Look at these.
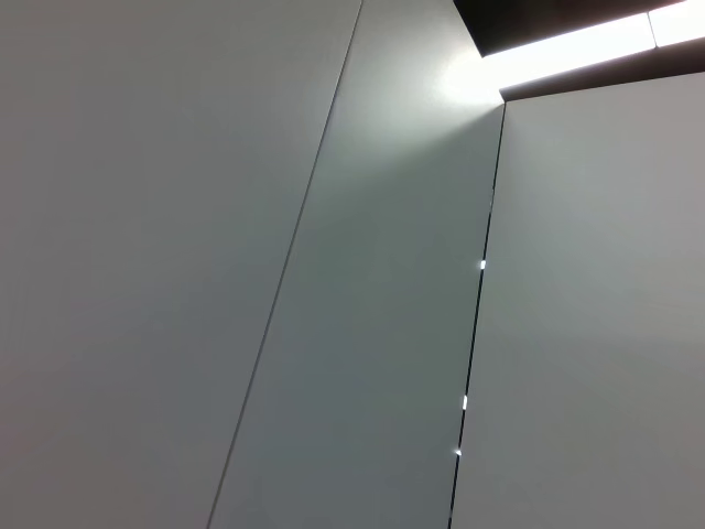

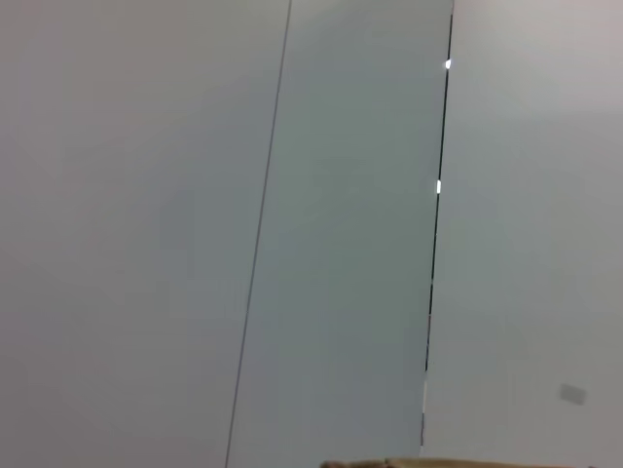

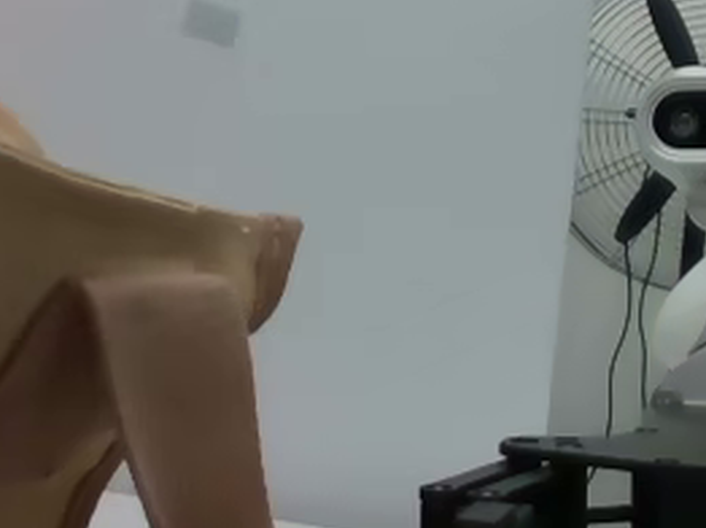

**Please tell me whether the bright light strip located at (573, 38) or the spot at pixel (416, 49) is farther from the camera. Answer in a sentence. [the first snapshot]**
I'd go with the bright light strip located at (573, 38).

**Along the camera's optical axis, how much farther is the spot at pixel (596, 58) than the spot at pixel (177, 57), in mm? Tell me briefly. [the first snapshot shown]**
Close to 2297 millimeters.

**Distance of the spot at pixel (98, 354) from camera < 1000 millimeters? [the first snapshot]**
yes

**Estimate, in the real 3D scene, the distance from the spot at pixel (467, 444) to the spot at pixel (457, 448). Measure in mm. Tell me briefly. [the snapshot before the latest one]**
Looks like 17 millimeters.

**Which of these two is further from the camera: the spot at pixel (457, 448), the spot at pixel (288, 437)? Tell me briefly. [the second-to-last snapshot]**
The spot at pixel (457, 448), by depth.

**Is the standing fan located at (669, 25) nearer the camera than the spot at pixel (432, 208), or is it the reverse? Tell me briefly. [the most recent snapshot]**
Closer: the spot at pixel (432, 208)

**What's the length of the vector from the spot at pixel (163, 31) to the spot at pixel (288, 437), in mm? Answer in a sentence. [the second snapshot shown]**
It's about 407 millimeters.

